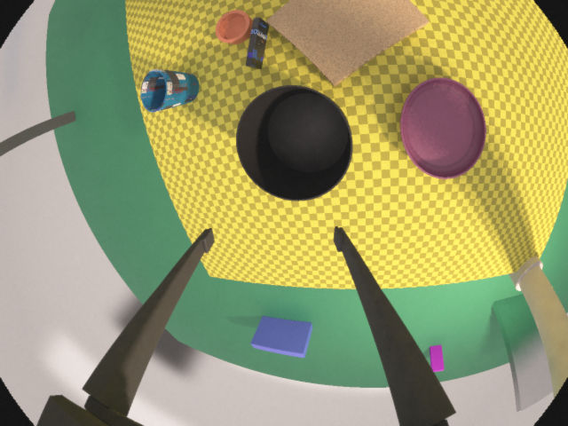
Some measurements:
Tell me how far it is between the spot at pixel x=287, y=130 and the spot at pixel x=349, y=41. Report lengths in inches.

5.3

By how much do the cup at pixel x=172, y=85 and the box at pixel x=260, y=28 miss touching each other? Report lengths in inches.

3.6

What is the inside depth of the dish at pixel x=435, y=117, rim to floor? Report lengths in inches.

0.6

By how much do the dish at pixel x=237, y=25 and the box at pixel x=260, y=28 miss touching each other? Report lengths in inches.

0.5

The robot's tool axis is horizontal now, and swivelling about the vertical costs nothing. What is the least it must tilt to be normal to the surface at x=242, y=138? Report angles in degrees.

0

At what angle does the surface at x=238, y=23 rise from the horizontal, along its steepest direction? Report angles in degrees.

0

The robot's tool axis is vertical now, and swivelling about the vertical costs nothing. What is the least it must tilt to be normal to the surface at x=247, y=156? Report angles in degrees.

90

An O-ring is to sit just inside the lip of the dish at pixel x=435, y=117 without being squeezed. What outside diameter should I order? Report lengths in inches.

4.7

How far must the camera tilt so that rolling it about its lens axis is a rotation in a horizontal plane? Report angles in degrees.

35

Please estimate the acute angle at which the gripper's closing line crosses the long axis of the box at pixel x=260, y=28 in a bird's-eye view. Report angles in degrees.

79

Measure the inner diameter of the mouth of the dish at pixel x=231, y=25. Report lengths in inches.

1.6

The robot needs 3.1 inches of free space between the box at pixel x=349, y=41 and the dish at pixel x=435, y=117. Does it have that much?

Nope.

